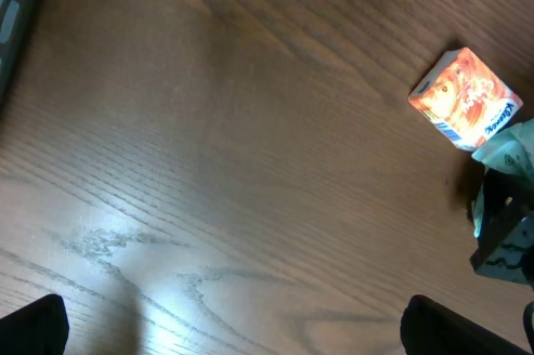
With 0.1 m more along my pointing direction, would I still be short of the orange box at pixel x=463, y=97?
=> Yep
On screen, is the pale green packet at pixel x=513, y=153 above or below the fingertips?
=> Above
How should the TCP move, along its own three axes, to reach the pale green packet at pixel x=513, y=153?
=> 0.230 m right / 0.026 m down / 0.200 m forward
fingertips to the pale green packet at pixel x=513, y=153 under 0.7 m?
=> Yep
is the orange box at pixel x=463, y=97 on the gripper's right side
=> Yep
